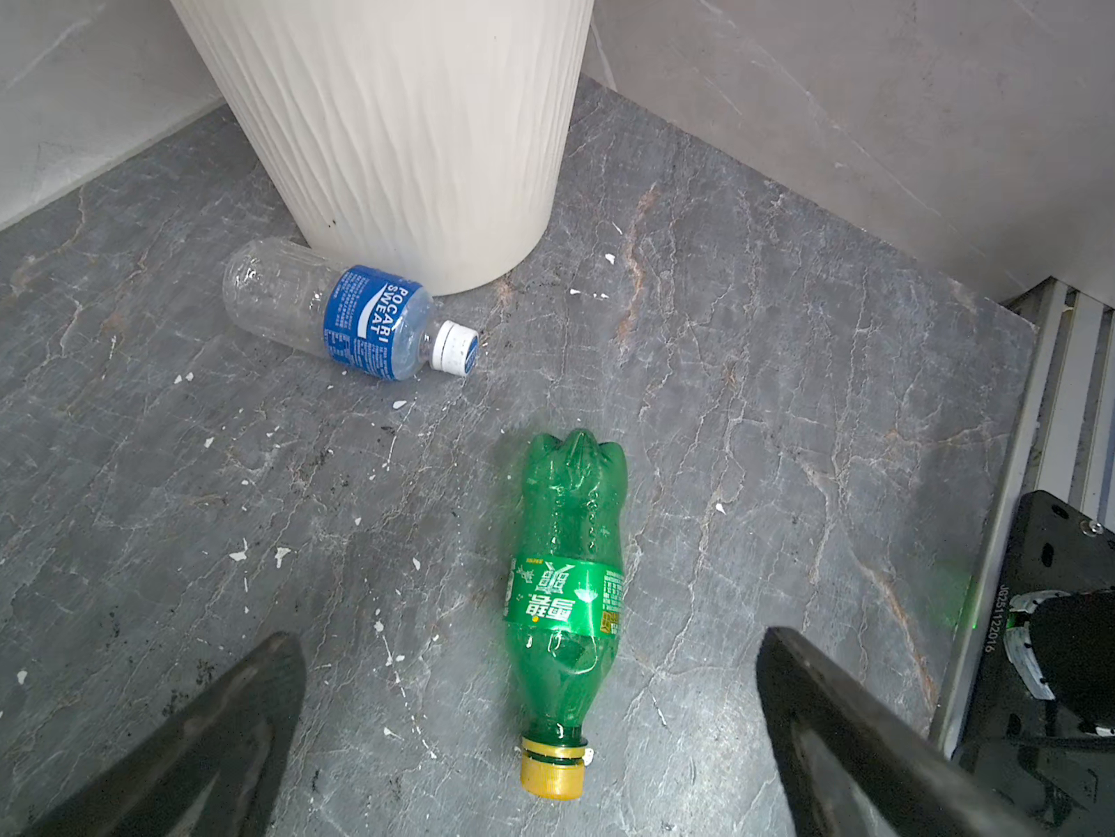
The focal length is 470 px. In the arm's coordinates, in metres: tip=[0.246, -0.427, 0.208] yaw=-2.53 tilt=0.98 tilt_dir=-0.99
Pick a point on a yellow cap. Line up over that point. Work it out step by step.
Yellow cap: pixel (549, 780)
Spot straight below the gripper: (513, 674)
Error right in the image ≈ 0.017 m
Error up in the image ≈ -0.040 m
Image right, in the arm's axes = (cos(yaw), sin(yaw)) = (cos(-2.53), sin(-2.53)) = (-0.819, -0.574)
Image up, in the arm's axes = (-sin(yaw), cos(yaw)) = (0.574, -0.819)
Move = error right · image right + error up · image up = 0.017 · (-0.819, -0.574) + (-0.040) · (0.574, -0.819) = (-0.037, 0.023) m
New position = tip + move = (0.246, -0.427) + (-0.037, 0.023) = (0.209, -0.404) m
Distance to move = √((-0.037)² + 0.023²) = 0.044 m
Lined up before moving (within 0.02 m)? 0.044 ≥ 0.02, so no
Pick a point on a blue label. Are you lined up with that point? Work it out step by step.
Blue label: pixel (373, 294)
Spot straight below the gripper: (513, 674)
Error right in the image ≈ -0.089 m
Error up in the image ≈ 0.190 m
Image right, in the arm's axes = (cos(yaw), sin(yaw)) = (cos(-2.53), sin(-2.53)) = (-0.819, -0.574)
Image up, in the arm's axes = (-sin(yaw), cos(yaw)) = (0.574, -0.819)
Move = error right · image right + error up · image up = -0.089 · (-0.819, -0.574) + 0.190 · (0.574, -0.819) = (0.182, -0.105) m
New position = tip + move = (0.246, -0.427) + (0.182, -0.105) = (0.428, -0.532) m
Distance to move = √(0.182² + (-0.105)²) = 0.210 m
Lined up (within 0.02 m)? 0.210 ≥ 0.02, so no
